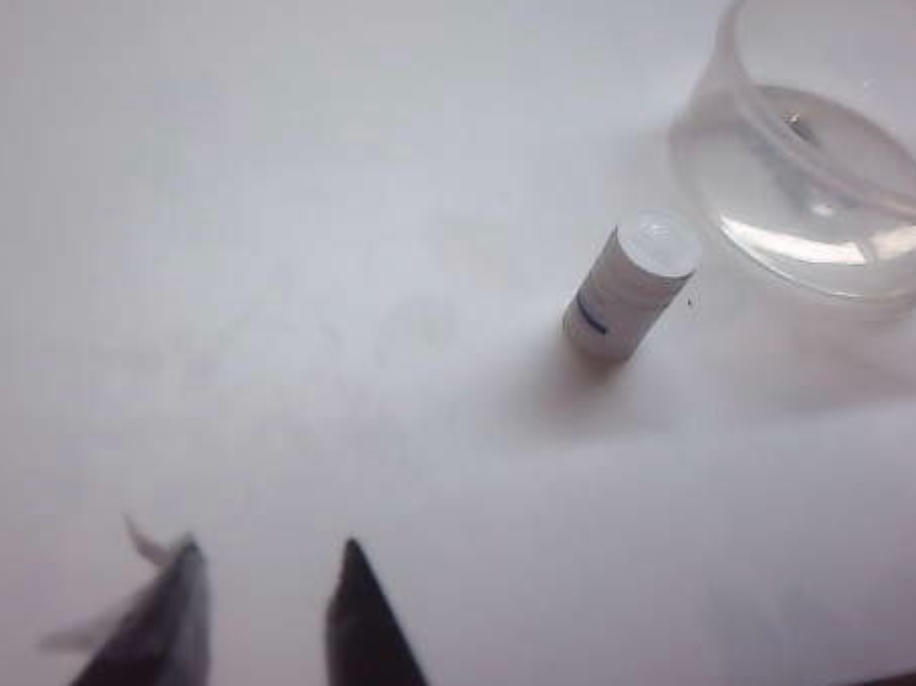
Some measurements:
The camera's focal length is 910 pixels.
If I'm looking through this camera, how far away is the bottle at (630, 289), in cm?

33.9

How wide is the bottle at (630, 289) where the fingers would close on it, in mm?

32

